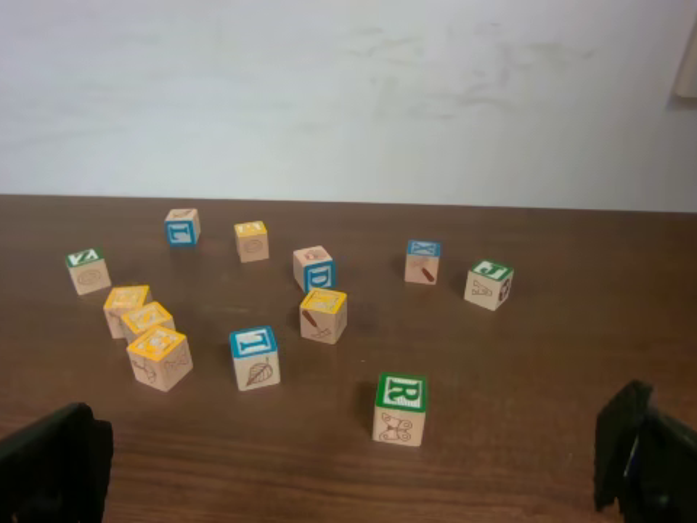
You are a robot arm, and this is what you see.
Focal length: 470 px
the small cube @ column 488, row 284 width (real)	0.036 m
the block @ column 401, row 398 real-world length	0.042 m
